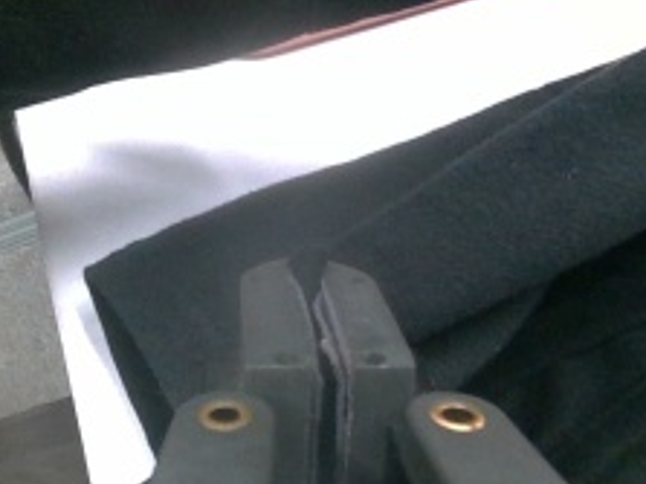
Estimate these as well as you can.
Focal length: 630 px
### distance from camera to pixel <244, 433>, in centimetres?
6.7

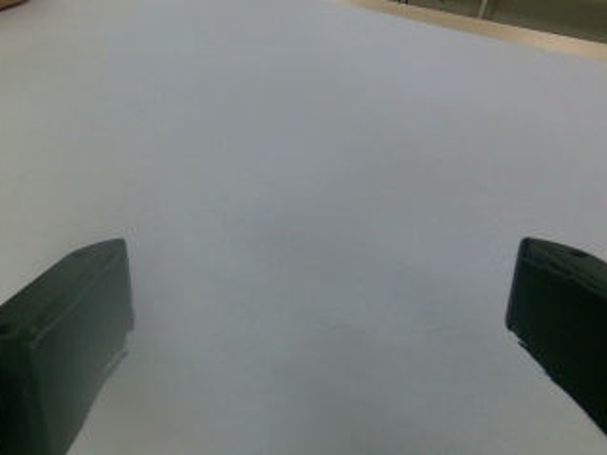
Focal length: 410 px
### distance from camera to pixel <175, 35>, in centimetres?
35.1

